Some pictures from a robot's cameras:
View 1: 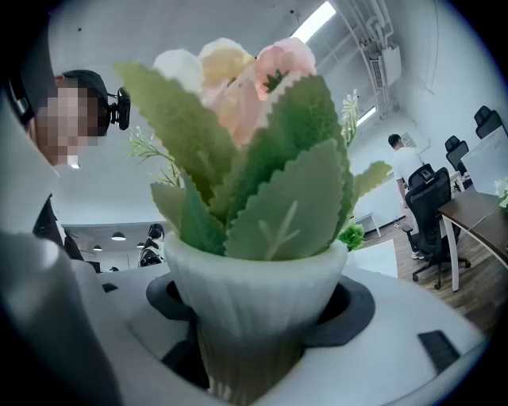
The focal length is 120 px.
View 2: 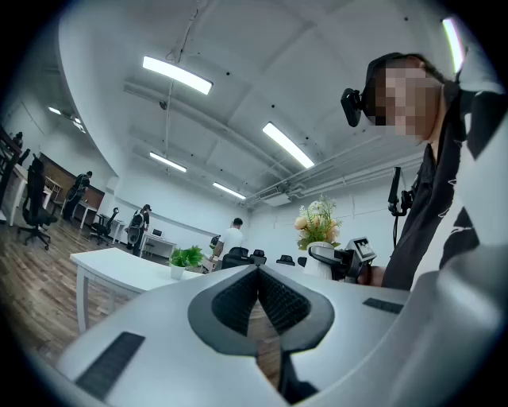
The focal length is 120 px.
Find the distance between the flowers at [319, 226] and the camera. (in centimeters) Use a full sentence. The range from the camera to the flowers at [319, 226] is 30 centimetres.
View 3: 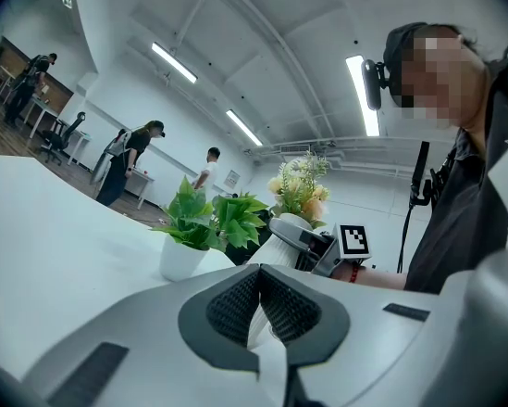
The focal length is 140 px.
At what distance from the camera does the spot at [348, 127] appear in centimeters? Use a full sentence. The z-distance from the camera to the spot at [348, 127] is 244 centimetres.
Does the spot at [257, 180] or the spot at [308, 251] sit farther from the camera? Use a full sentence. Measured from the camera, the farther of the spot at [257, 180] and the spot at [308, 251] is the spot at [257, 180].
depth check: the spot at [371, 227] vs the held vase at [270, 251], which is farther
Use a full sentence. Seen from the camera, of the spot at [371, 227] and the held vase at [270, 251] the further one is the spot at [371, 227].
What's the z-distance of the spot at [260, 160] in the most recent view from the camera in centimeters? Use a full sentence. The spot at [260, 160] in the most recent view sits 504 centimetres from the camera.
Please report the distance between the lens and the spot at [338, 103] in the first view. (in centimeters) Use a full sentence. The camera is separated from the spot at [338, 103] in the first view by 224 centimetres.
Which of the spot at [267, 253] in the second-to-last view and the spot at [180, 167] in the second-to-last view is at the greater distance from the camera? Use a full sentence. Between the spot at [267, 253] in the second-to-last view and the spot at [180, 167] in the second-to-last view, the one lying at greater depth is the spot at [267, 253] in the second-to-last view.
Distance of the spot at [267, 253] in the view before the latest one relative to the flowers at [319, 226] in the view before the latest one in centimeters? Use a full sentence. The straight-line distance between the flowers at [319, 226] in the view before the latest one and the spot at [267, 253] in the view before the latest one is 416 centimetres.
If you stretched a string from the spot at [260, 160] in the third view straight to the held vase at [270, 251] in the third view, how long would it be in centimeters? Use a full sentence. Taking depth into account, the spot at [260, 160] in the third view and the held vase at [270, 251] in the third view are 510 centimetres apart.
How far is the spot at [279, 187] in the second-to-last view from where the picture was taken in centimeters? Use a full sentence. The picture puts the spot at [279, 187] in the second-to-last view at a depth of 364 centimetres.
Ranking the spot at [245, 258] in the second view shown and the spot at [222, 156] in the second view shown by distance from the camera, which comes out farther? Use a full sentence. Comparing the spot at [222, 156] in the second view shown and the spot at [245, 258] in the second view shown, the more distant object is the spot at [222, 156] in the second view shown.
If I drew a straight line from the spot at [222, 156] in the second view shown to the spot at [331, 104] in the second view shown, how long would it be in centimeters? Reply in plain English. Straight-line distance, the spot at [222, 156] in the second view shown to the spot at [331, 104] in the second view shown: 308 centimetres.
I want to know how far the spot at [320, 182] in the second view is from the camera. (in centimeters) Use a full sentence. The distance between the camera and the spot at [320, 182] in the second view comes out to 317 centimetres.
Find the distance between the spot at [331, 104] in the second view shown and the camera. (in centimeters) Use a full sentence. The spot at [331, 104] in the second view shown has a depth from the camera of 169 centimetres.
